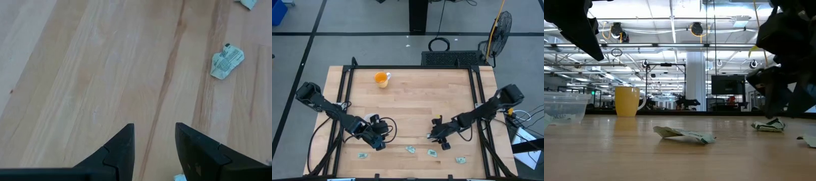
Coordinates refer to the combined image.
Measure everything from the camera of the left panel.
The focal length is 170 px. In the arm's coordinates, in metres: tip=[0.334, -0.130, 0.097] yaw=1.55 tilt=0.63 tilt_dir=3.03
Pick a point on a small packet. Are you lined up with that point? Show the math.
Small packet: pixel (226, 60)
Going straight down, the gripper lands at: (141, 137)
Error right in the picture ≈ 0.115 m
Error up in the picture ≈ 0.099 m
Picture right, in the arm's axes = (cos(yaw), sin(yaw)) = (cos(1.55), sin(1.55)) = (0.021, 1.000)
Picture up, in the arm's axes = (-sin(yaw), cos(yaw)) = (-1.000, 0.021)
Move = error right * picture right + error up * picture up = 0.115 * (0.021, 1.000) + 0.099 * (-1.000, 0.021) = (-0.097, 0.117) m
Goal = tip + move = (0.334, -0.130) + (-0.097, 0.117) = (0.237, -0.013) m
Length of the move = sqrt((-0.097)^2 + 0.117^2) = 0.152 m
Lined up (within 0.02 m)? 0.152 >= 0.02, so no
